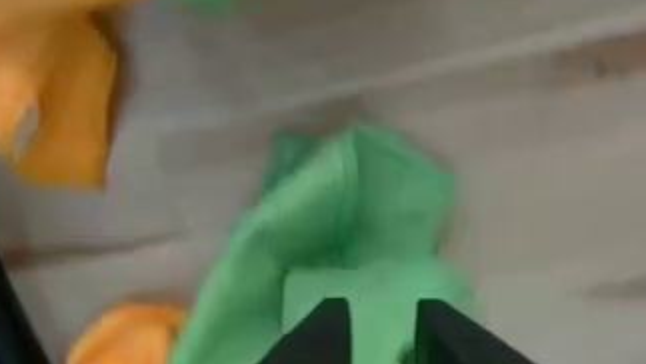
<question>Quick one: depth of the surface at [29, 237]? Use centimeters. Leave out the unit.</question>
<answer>27.3</answer>
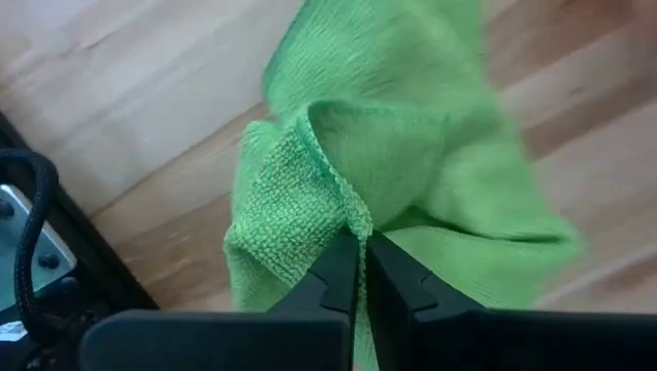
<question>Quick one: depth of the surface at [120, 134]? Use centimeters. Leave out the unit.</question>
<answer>17.2</answer>
